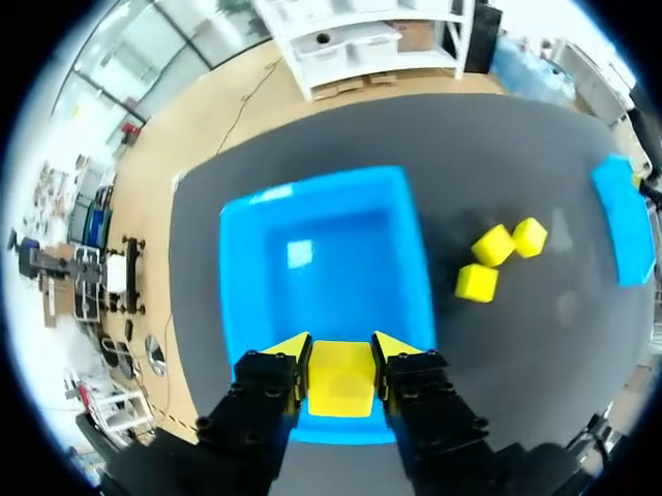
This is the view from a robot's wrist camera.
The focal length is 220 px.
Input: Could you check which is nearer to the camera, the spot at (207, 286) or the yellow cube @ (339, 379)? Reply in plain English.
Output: the yellow cube @ (339, 379)
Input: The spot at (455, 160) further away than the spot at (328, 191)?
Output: yes
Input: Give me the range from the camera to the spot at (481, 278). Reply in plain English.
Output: The spot at (481, 278) sits about 17.5cm away.
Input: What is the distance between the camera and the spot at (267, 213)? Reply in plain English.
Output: 20.8cm.
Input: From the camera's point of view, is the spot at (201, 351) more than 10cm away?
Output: yes
